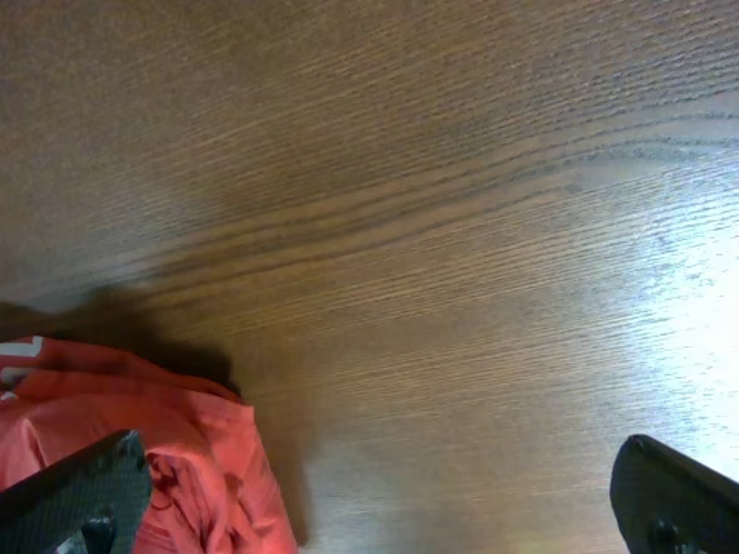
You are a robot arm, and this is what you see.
so is the whole T-shirt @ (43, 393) left of the tool tip or what
True or false?

true

Does the TCP fall short of the whole T-shirt after 90 mm along its heading? True or false?

true

